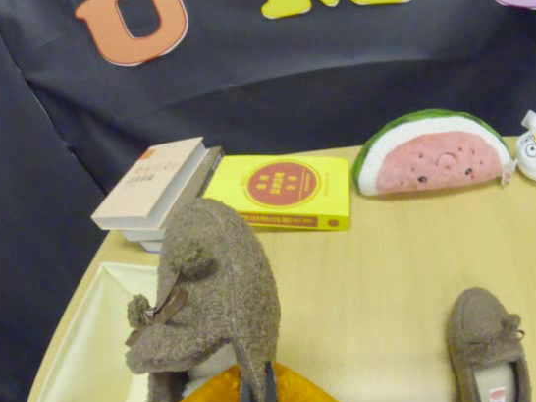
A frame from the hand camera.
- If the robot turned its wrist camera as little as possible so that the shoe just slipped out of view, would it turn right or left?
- Left
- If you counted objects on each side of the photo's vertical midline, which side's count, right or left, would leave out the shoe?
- Left
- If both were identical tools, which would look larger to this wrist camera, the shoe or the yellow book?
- The shoe
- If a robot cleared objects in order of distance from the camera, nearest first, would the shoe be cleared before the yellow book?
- Yes
